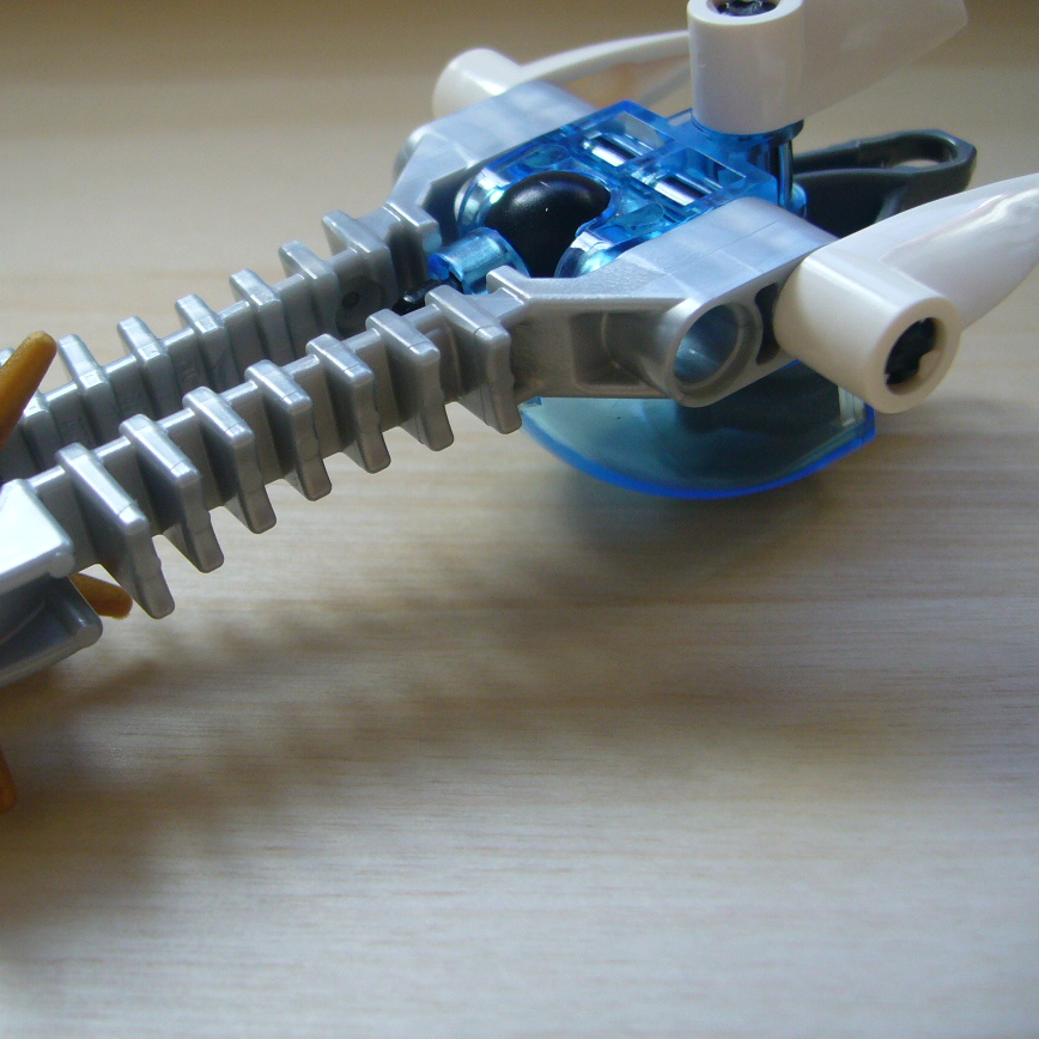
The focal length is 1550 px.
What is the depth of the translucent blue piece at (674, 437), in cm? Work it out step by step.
Opposite edges: (554, 454), (874, 410)
Physical size ~ 2.5 cm
Apparent size = sqrt((874 - 554)**2 + (454 - 410)**2) = 323 px
Depth = focal length * physical size / apparent size = 1550 * 2.5 / 323 = 12.0 cm
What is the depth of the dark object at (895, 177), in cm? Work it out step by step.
Opposite edges: (806, 201), (976, 150)
Physical size ~ 1.3 cm
Apparent size = sqrt((976 - 806)**2 + (201 - 150)**2) = 177 px
Depth = focal length * physical size / apparent size = 1550 * 1.3 / 177 = 11.4 cm
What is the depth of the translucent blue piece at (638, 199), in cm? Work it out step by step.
Opposite edges: (457, 224), (800, 128)
Physical size ~ 2.5 cm
Apparent size = sqrt((800 - 457)**2 + (224 - 128)**2) = 356 px
Depth = focal length * physical size / apparent size = 1550 * 2.5 / 356 = 10.9 cm
